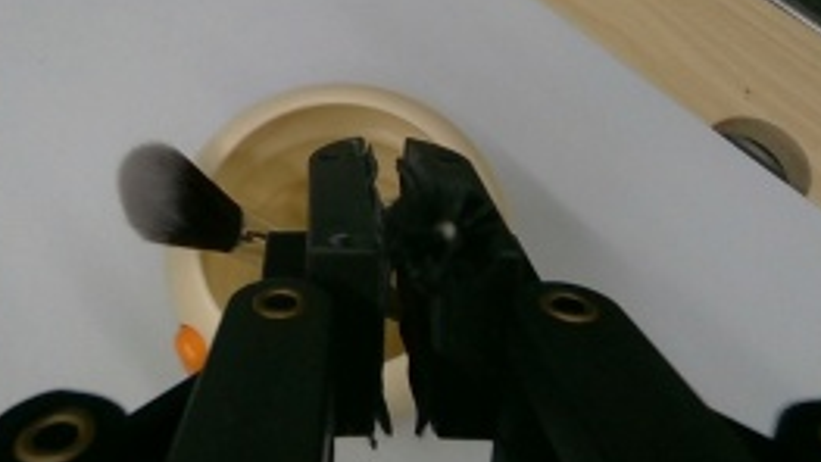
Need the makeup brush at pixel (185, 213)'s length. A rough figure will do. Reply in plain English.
My estimate is 0.04 metres.
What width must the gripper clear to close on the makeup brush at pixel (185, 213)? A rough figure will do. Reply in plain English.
Around 0.02 metres, I'd say.
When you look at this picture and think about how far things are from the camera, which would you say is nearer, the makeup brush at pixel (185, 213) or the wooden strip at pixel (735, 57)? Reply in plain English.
Closer: the makeup brush
